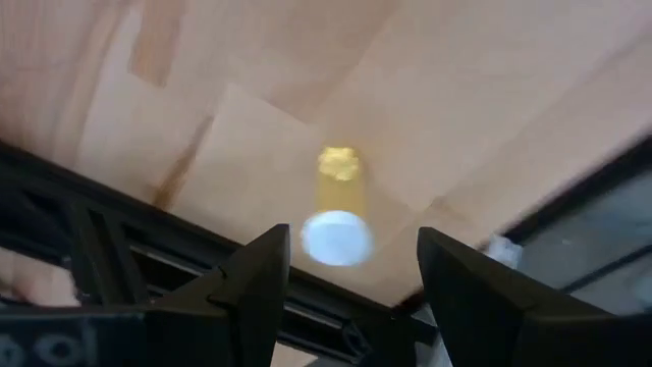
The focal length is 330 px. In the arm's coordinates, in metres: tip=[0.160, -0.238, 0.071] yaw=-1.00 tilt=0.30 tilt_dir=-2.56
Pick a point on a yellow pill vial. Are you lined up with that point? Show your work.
Yellow pill vial: at (336, 233)
Going straight down, the gripper lands at: (347, 131)
Gap right in the image ≈ -0.007 m
Gap up in the image ≈ -0.017 m
Image right, in the arm's axes = (cos(yaw), sin(yaw)) = (cos(-1.00), sin(-1.00)) = (0.540, -0.841)
Image up, in the arm's axes = (-sin(yaw), cos(yaw)) = (0.841, 0.540)
Move = gap right × image right + gap up × image up = -0.007 × (0.540, -0.841) + (-0.017) × (0.841, 0.540) = (-0.018, -0.003) m
Target = tip + move = (0.160, -0.238) + (-0.018, -0.003) = (0.142, -0.241) m
Length of the move = √((-0.018)² + (-0.003)²) = 0.018 m
Lined up (within 0.02 m)? 0.018 < 0.02, so yes
